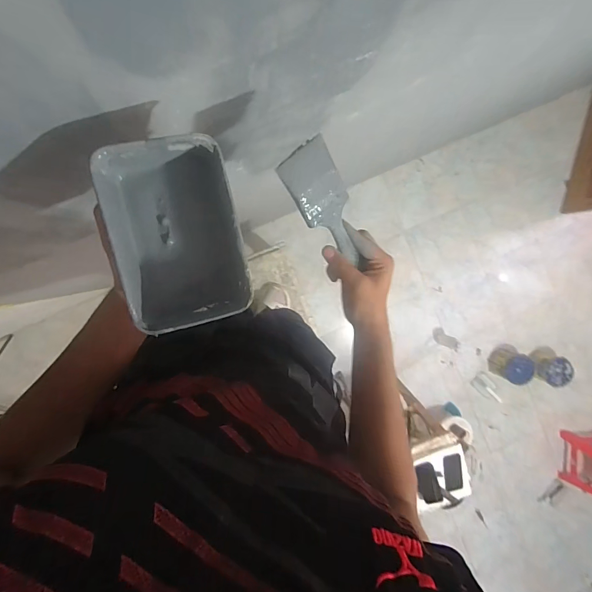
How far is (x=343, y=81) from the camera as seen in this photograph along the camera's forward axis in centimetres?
52.8

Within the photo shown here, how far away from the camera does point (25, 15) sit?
20.6cm

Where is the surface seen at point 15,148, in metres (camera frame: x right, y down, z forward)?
(-0.254, -0.134, 0.337)

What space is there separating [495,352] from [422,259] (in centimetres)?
75.0

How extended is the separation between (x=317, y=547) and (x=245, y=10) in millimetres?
381

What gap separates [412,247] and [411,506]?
2.129 m

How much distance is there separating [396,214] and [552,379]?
140.4 centimetres

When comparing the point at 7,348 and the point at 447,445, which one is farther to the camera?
the point at 7,348

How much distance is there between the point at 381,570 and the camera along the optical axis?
242 mm

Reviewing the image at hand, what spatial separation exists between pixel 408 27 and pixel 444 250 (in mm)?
2115

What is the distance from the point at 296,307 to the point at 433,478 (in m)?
0.933

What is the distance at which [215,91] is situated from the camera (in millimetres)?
398

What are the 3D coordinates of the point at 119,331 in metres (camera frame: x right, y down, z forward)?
(-0.201, 0.039, 0.432)

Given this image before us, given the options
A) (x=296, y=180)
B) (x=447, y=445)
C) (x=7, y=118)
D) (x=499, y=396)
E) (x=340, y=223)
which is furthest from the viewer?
(x=499, y=396)

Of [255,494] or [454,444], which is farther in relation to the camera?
[454,444]

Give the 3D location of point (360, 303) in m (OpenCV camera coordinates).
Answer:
(0.086, 0.009, 0.510)

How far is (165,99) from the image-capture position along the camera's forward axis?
369mm

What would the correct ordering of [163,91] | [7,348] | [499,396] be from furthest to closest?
[499,396] → [7,348] → [163,91]

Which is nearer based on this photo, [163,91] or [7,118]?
[7,118]

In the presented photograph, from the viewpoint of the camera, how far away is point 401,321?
241.7 centimetres

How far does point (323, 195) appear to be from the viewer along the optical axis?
435mm

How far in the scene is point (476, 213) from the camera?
2.381 meters

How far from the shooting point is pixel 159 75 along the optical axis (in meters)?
0.323
